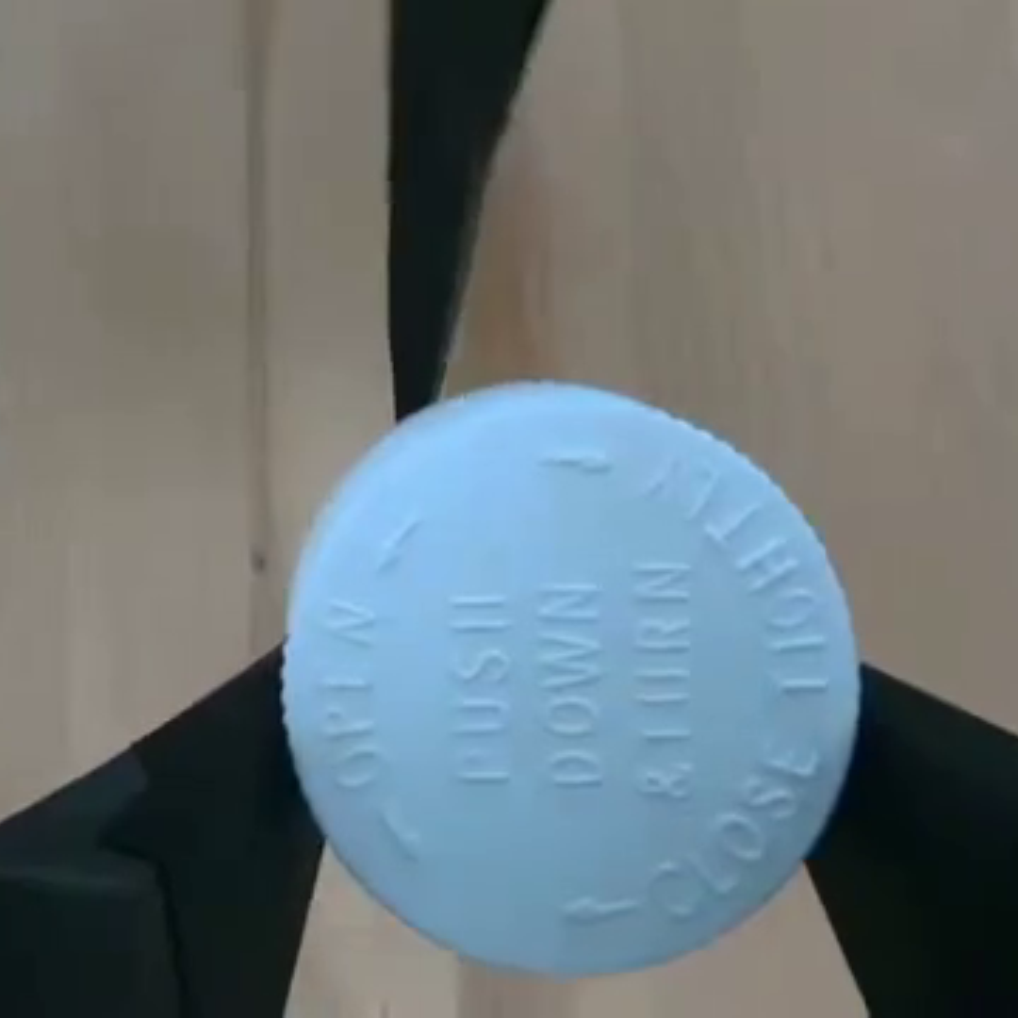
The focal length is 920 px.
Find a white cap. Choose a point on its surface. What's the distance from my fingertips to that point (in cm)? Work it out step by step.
Where the fingertips would meet: pixel (556, 678), depth ≈ 11.0 cm
White cap: pixel (572, 665), depth ≈ 8.0 cm
Forward = object depth - fingertip depth = 8.0 - 11.0 = -3.0 cm
Right of the fingertips ≈ -0.1 cm
Down from the fingertips ≈ -0.6 cm
Distance = sqrt(forward^2 + right^2 + down^2) = sqrt((-3.0)^2 + (-0.1)^2 + (-0.6)^2) = 3.1 cm
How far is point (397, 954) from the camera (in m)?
0.21
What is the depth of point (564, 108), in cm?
22.2
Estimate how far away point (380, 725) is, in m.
0.08
